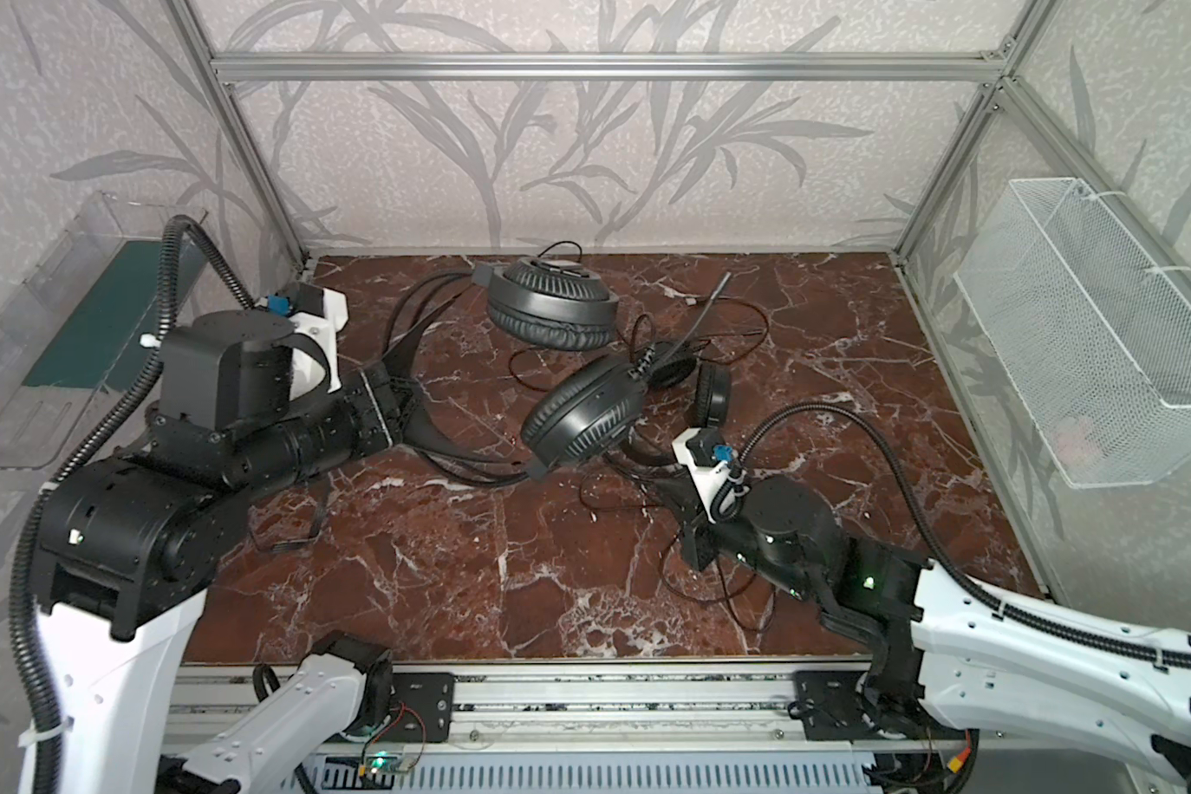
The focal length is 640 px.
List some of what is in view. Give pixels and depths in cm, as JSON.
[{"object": "white wire mesh basket", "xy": [1105, 398], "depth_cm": 79.0}, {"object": "aluminium frame crossbar", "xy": [225, 67], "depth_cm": 95.7}, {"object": "small headphones black cable", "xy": [691, 301], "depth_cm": 116.0}]
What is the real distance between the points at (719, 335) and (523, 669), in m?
0.602
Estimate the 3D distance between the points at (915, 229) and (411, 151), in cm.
94.8
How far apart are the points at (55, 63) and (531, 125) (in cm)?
62.1
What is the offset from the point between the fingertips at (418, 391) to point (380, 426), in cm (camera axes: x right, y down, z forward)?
-0.1, 1.1, -10.9
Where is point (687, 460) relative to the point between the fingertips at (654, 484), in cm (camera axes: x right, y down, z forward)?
2.1, -5.2, -10.1
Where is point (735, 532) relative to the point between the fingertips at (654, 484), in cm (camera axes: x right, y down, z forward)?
6.8, 1.9, -11.0
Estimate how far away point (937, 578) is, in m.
0.546
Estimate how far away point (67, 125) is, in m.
0.718
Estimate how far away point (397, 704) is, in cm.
74.6
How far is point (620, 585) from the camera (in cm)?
84.7
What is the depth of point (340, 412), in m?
0.471
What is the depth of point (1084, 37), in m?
0.849
